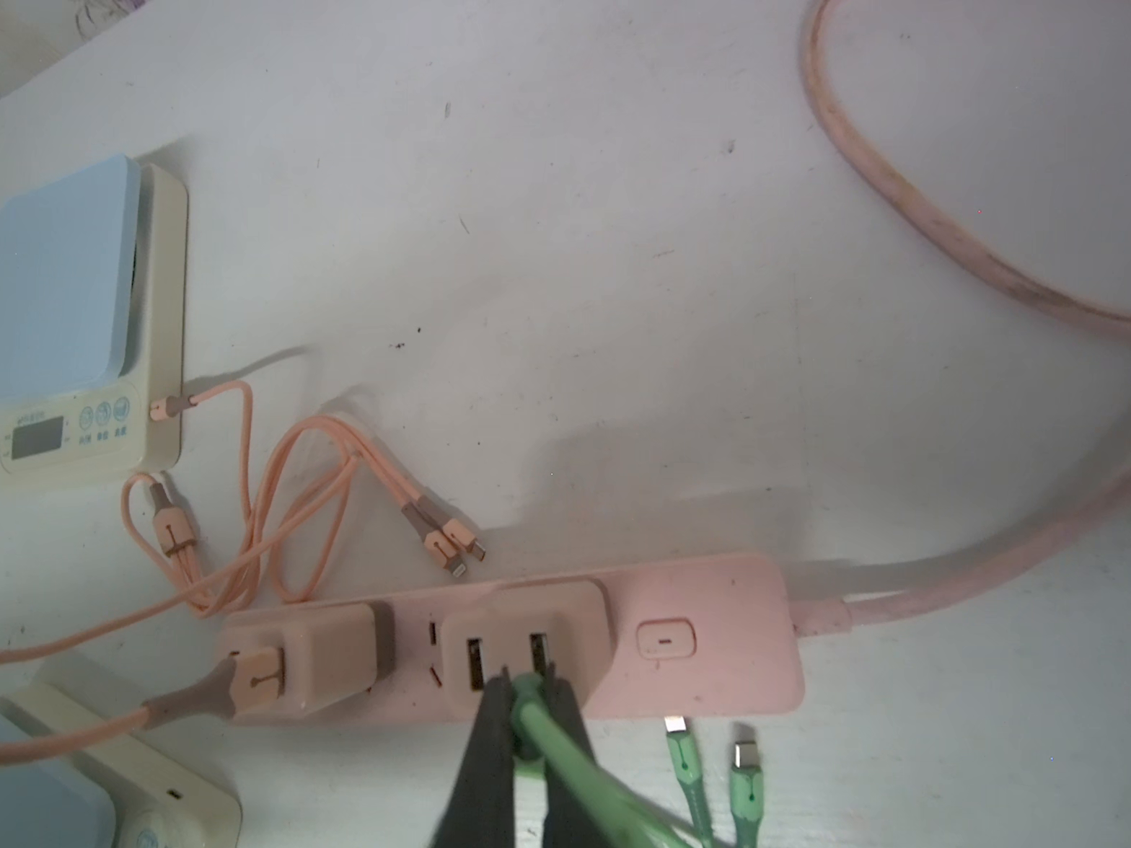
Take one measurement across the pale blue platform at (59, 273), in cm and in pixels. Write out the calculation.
Real span ≈ 12.6 cm
Edges: (47, 396), (69, 176)
Span in pixels = √((69 − 47)² + (396 − 176)²) = 221 px
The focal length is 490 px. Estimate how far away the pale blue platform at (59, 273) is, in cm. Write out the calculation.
Distance = focal length × real span / span in pixels = 490 × 12.6 / 221 = 27.9 cm
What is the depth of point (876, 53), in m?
0.188
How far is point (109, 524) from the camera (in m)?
0.288
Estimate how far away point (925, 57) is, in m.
0.182
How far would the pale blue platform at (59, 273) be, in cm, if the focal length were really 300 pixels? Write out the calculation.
Distance = focal length × real span / span in pixels = 300 × 12.6 / 221 = 17.1 cm
